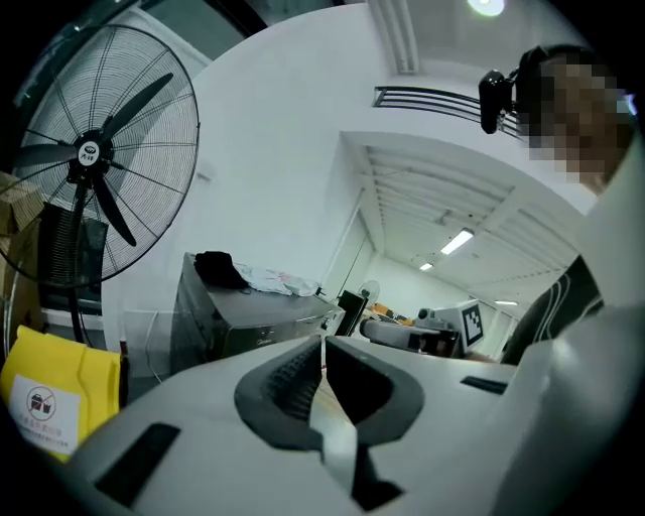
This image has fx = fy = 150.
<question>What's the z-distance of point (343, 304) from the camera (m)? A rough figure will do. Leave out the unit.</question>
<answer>2.47</answer>
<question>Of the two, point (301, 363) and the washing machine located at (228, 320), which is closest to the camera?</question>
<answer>point (301, 363)</answer>
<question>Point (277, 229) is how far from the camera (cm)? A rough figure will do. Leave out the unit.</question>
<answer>124</answer>
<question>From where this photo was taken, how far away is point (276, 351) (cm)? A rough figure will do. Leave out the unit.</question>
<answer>8</answer>
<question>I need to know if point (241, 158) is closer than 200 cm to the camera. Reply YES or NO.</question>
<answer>YES</answer>
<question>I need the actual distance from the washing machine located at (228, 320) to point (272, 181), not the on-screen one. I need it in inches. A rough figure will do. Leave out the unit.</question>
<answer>40</answer>
